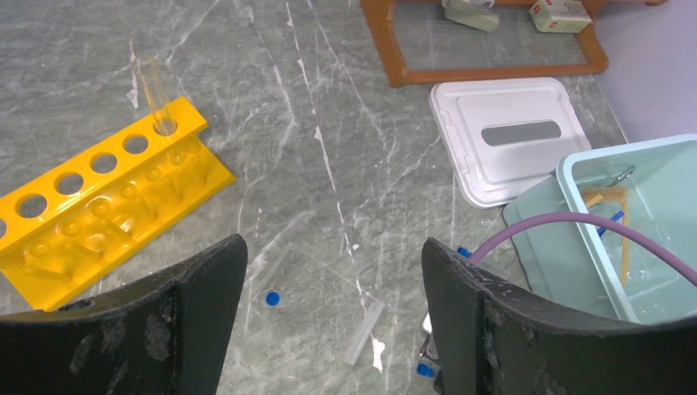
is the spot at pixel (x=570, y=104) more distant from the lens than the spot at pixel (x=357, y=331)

yep

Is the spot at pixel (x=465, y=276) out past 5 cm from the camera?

yep

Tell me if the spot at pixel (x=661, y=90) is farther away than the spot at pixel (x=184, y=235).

yep

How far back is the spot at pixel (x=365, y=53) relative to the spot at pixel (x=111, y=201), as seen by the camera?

The gap is 18.3 cm.

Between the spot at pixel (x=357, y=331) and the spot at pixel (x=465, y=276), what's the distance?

Best guess: 34.7 cm.

